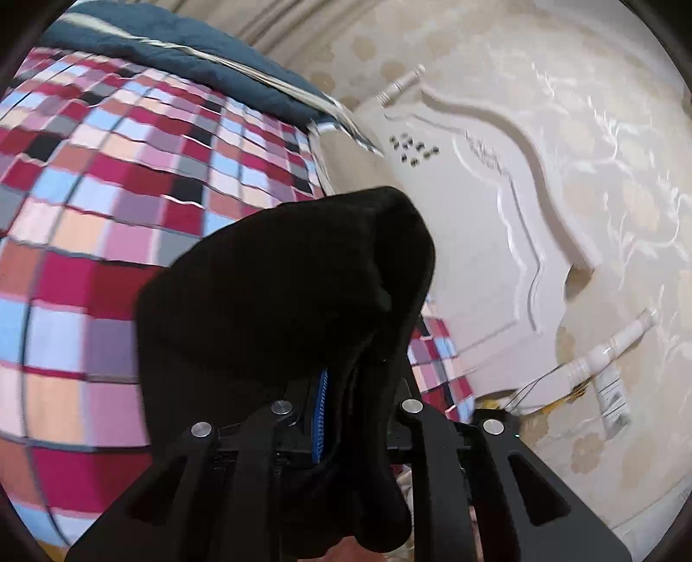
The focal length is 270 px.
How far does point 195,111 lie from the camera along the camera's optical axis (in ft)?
1.406

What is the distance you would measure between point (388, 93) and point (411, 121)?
357 mm

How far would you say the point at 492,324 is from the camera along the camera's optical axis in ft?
2.278

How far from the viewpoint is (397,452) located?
67 millimetres

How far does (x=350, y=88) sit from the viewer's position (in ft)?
4.095

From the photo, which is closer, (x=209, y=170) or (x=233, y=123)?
(x=209, y=170)

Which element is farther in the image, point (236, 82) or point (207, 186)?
point (236, 82)

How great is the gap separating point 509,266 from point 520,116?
63.3 cm

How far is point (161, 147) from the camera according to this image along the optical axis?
0.318 meters

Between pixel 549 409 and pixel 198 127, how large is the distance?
1.121 metres

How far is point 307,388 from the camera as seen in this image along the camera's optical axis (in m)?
0.091

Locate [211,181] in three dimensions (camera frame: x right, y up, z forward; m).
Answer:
(-0.227, 0.179, 0.378)

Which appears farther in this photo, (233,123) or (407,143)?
(407,143)

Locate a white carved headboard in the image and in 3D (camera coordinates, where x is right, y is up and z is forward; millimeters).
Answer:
[497,225], at (480, 200, 729)

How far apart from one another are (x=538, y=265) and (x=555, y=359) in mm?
276

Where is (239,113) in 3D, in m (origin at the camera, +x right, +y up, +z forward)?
(-0.301, 0.492, 0.580)

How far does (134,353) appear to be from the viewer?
182 millimetres

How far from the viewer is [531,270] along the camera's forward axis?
25.19 inches

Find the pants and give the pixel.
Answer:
(281, 294)
